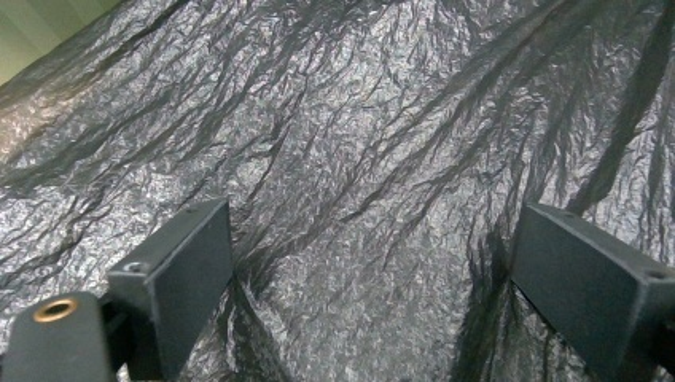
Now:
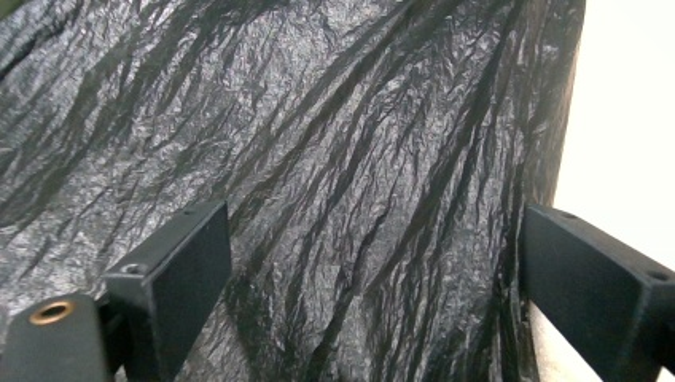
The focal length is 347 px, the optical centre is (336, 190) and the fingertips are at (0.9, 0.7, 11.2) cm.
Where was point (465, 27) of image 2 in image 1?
[604, 39]
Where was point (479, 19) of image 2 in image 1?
[617, 35]
